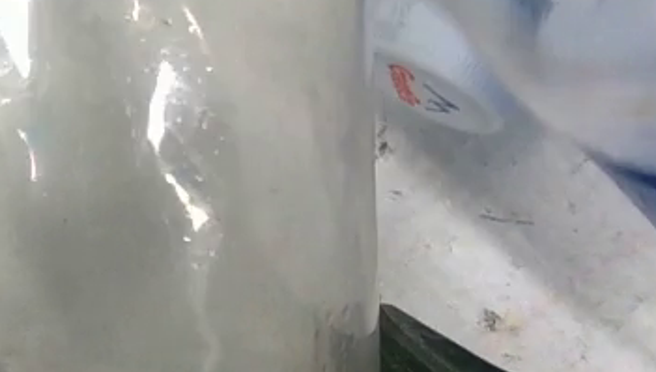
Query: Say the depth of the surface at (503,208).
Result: 0.207 m.
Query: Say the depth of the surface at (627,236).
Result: 0.216 m.
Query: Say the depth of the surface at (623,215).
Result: 0.215 m.
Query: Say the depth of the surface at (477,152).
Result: 0.202 m.
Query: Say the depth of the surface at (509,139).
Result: 0.202 m.
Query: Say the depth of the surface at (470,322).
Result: 0.214 m.
